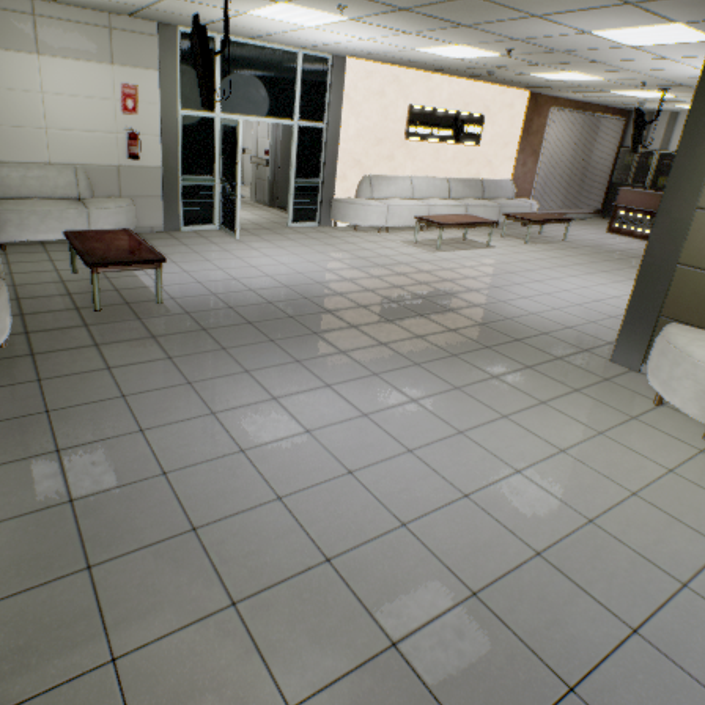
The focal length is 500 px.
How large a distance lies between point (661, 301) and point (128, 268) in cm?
526

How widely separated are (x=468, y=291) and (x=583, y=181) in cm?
1074

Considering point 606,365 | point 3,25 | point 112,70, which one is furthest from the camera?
point 112,70

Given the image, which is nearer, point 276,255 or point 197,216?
point 276,255

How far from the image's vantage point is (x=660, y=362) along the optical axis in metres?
4.39

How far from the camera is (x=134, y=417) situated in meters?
3.46

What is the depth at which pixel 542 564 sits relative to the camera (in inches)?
107

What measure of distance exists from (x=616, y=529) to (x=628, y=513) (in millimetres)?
207

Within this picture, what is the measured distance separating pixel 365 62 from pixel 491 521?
9563 mm

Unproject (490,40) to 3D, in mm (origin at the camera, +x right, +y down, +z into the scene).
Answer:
(1862, -4275, 6699)

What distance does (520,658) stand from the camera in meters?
2.23

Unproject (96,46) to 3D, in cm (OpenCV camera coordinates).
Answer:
(-384, -460, 704)

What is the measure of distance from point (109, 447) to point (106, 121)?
654 centimetres

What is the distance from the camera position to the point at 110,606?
2183 mm

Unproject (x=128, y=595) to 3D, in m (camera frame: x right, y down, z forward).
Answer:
(-0.99, 1.06, 2.24)

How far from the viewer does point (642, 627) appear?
2.46 meters

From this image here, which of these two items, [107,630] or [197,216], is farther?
[197,216]

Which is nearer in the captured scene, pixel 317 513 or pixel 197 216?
pixel 317 513

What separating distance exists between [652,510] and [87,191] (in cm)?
815

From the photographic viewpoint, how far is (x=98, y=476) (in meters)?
2.89

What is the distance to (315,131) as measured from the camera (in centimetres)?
975

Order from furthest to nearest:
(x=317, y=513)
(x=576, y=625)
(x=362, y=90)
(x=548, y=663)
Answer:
(x=362, y=90) > (x=317, y=513) > (x=576, y=625) > (x=548, y=663)

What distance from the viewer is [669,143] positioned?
15.1 meters
